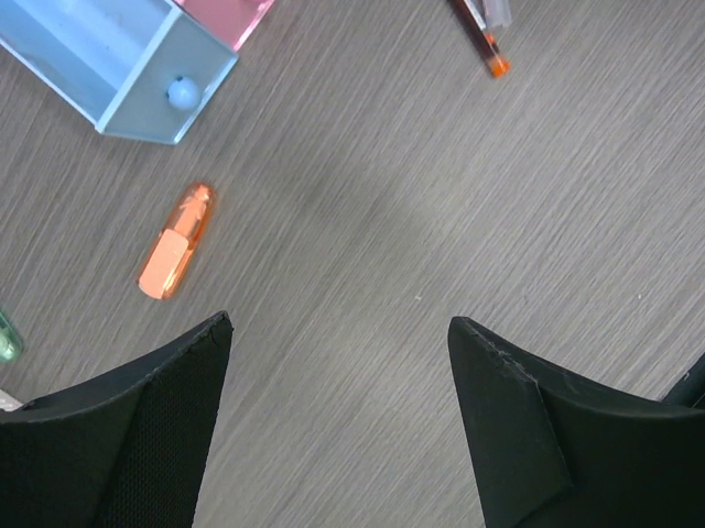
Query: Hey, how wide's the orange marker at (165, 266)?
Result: Around 2.5 cm, I'd say.
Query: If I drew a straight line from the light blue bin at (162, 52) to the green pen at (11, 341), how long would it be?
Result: Straight line: 24.8 cm.
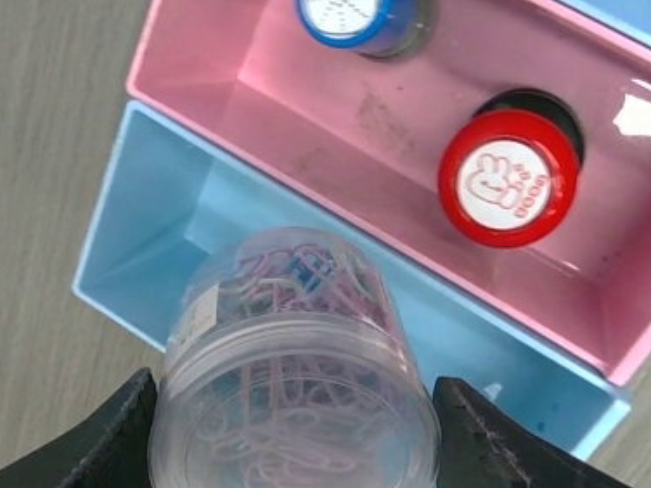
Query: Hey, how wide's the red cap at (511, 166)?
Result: Around 3.5 cm, I'd say.
